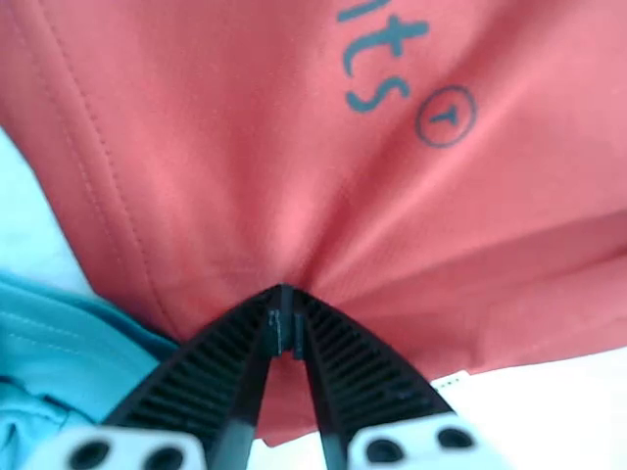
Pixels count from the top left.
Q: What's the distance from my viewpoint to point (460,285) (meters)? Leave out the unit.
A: 0.132
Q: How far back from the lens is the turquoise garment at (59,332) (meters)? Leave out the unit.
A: 0.120
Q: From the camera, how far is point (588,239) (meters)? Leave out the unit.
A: 0.131
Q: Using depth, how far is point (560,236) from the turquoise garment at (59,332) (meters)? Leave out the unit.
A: 0.144
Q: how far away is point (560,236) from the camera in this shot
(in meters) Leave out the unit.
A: 0.130
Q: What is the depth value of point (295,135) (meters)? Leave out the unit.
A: 0.110
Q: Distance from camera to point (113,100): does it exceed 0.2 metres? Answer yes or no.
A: No.
